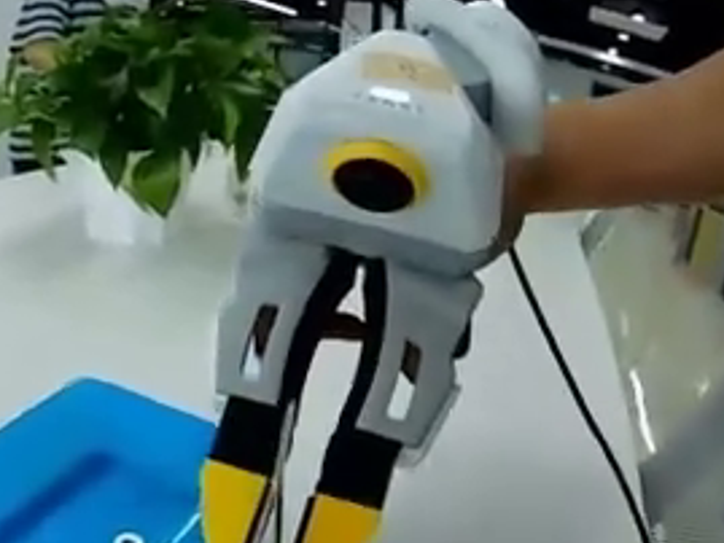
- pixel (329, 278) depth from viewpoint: 0.20m.
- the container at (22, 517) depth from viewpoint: 0.24m.
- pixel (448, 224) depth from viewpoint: 0.17m.
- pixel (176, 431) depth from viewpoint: 0.28m.
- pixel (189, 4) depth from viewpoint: 0.64m.
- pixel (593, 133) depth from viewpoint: 0.27m.
